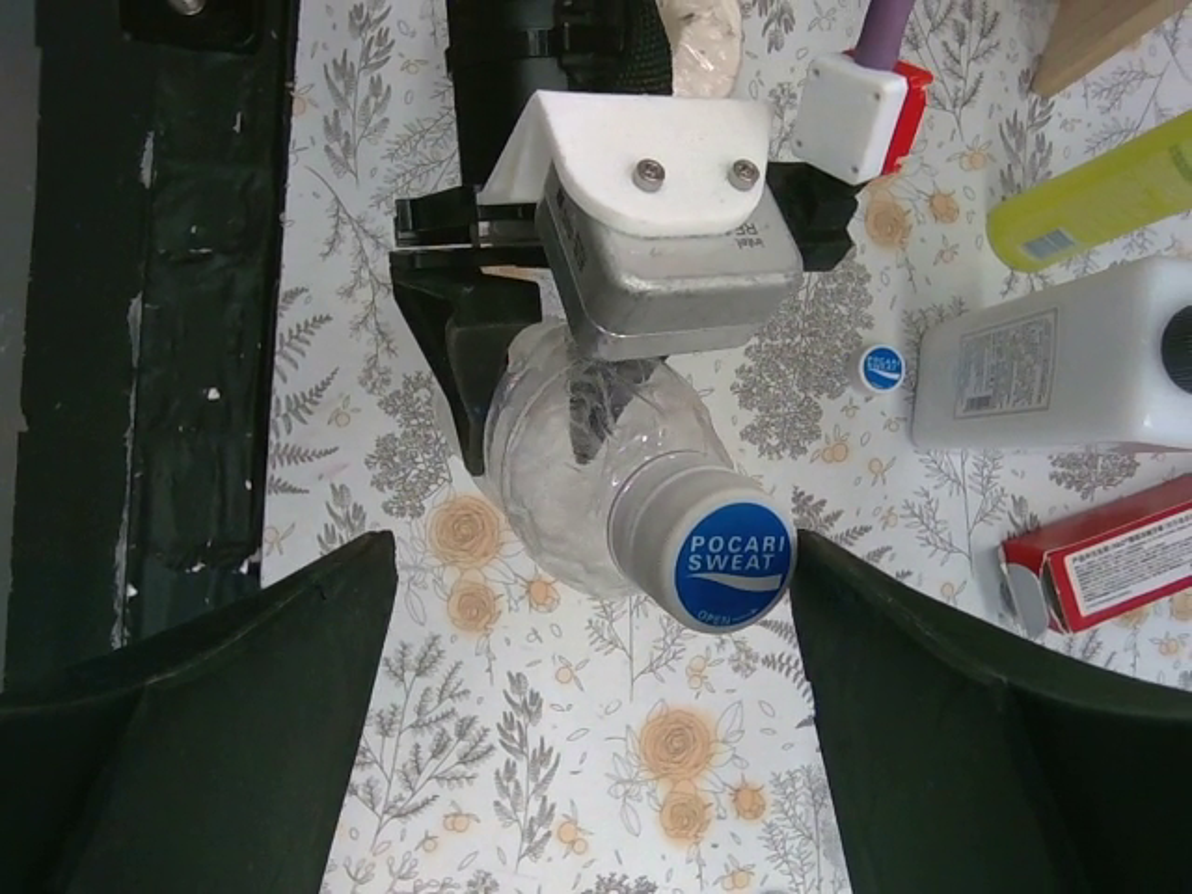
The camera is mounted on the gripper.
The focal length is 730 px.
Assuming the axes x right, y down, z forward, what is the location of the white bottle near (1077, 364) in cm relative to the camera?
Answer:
(20.6, -3.9, 31.1)
